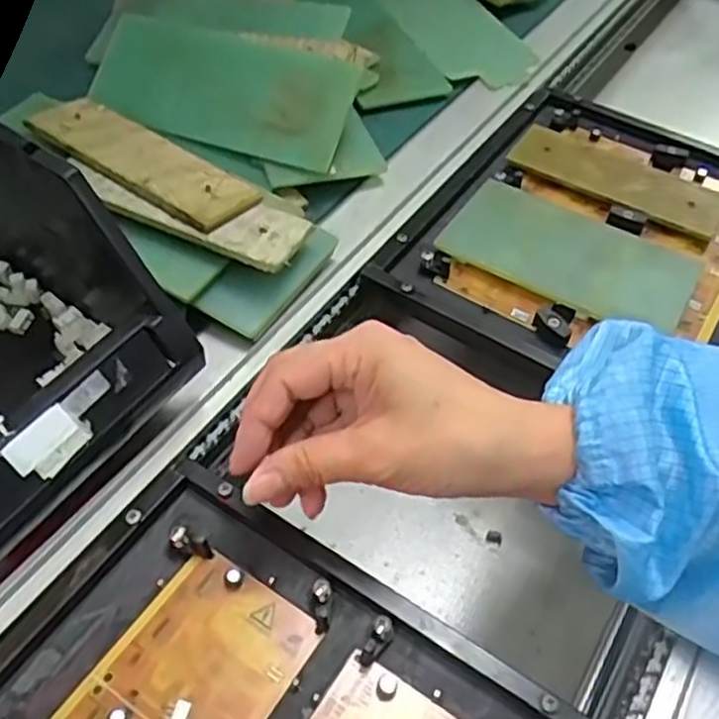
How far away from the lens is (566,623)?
0.437 m

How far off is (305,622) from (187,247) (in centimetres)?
20.9

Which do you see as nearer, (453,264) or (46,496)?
(46,496)

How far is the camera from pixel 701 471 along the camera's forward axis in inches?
10.98

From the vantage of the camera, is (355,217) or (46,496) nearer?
(46,496)

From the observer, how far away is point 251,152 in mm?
491

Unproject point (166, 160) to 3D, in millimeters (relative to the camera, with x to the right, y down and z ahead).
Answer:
(-112, -116, 432)

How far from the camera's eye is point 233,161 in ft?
1.625

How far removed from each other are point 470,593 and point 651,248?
24.5 cm

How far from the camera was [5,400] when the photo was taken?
37.3cm

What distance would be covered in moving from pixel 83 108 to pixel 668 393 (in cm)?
37.4

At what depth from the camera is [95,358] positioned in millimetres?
336

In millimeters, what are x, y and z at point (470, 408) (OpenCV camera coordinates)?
(44, 19, 291)

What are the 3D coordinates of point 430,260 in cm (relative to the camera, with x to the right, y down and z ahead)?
(4.4, -6.1, 45.7)

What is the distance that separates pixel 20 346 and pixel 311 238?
171mm

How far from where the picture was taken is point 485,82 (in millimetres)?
591

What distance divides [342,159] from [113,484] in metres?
0.258

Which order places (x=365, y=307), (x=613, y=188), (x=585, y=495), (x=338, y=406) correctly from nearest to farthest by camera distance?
(x=585, y=495)
(x=338, y=406)
(x=365, y=307)
(x=613, y=188)

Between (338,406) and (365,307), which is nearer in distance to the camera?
(338,406)

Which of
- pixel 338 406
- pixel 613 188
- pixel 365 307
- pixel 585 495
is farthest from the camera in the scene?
pixel 613 188

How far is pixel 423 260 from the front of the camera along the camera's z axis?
0.460 metres

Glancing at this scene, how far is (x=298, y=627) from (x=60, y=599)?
10.5 centimetres

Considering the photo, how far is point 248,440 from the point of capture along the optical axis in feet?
1.015
